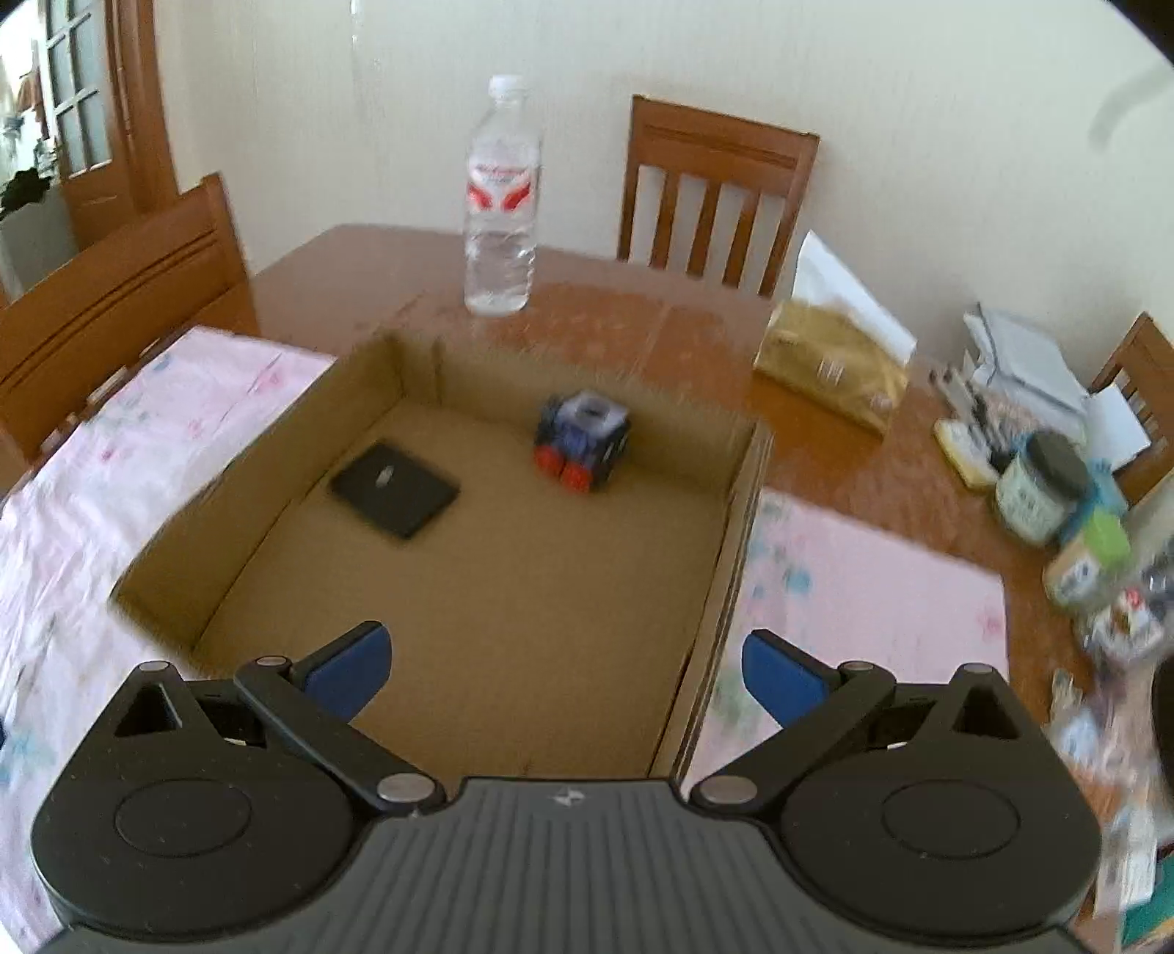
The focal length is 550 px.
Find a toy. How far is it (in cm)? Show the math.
Position in the image: (580, 439)
Edge pixels: (559, 478), (600, 395)
Size in pixels = √((600 - 559)² + (478 - 395)²) = 93 px
Real size ≈ 5.4 cm
Distance = focal length × real size / size in pixels = 550 × 5.4 / 93 = 31.9 cm
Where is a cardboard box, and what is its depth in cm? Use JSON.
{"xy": [556, 624], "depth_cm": 26.6}
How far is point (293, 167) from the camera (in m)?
1.24
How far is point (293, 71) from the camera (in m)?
1.00
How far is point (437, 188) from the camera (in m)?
1.19
